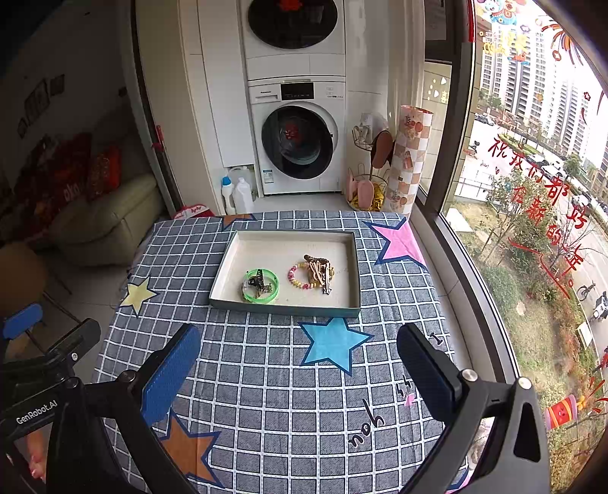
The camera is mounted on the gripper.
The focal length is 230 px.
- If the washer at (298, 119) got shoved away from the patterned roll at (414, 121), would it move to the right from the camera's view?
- No
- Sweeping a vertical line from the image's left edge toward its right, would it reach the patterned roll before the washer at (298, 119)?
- No
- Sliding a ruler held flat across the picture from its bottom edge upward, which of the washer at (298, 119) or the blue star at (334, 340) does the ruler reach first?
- The blue star
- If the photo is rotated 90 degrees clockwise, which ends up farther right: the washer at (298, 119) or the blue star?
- The washer
